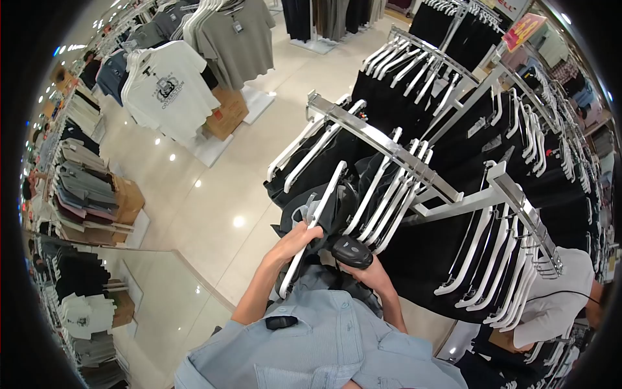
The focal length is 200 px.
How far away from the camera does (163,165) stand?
214.5 centimetres

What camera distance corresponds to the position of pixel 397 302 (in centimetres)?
39.3

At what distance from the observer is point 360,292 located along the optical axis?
0.515 m

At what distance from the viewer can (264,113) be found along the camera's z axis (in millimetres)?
1870

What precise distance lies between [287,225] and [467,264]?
1.526 feet

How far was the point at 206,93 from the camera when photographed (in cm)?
104.1

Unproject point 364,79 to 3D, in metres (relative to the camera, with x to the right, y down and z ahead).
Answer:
(0.150, -0.444, 0.651)

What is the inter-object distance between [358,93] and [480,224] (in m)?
0.625

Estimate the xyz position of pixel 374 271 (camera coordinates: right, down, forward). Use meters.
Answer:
(0.112, 0.166, 0.417)

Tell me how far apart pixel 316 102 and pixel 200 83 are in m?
1.060

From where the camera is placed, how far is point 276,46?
6.836 feet

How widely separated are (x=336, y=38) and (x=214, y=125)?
5.498 feet

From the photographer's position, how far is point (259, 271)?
14.78 inches

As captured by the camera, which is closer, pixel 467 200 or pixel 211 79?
pixel 467 200

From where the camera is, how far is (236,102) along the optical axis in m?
1.537

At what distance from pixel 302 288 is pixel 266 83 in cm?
216.2

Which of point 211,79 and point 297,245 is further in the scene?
point 211,79

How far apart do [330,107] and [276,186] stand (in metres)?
0.285

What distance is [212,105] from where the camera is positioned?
3.938 ft

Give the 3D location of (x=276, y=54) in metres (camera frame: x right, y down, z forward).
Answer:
(-0.625, -1.881, 2.080)
